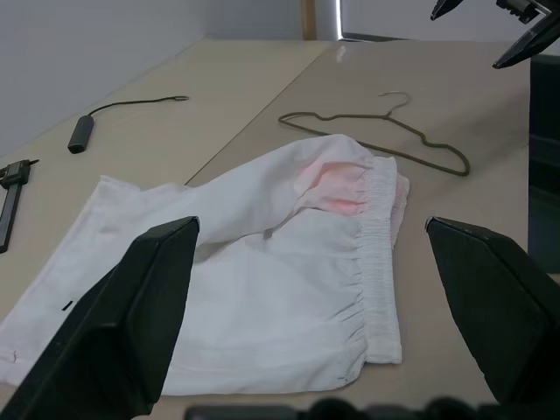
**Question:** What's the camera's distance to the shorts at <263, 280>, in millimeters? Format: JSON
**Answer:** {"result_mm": 337}

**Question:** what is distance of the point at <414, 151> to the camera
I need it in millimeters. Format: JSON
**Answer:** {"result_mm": 460}

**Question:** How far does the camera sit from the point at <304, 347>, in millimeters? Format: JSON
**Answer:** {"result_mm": 283}

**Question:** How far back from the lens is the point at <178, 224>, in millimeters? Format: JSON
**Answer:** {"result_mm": 91}

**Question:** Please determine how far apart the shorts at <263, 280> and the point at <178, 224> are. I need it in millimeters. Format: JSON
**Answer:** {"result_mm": 255}

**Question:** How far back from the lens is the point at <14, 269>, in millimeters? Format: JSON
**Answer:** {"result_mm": 407}

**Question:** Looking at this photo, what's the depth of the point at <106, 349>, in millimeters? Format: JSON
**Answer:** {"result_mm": 60}

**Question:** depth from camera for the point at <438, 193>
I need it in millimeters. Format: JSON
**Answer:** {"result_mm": 394}

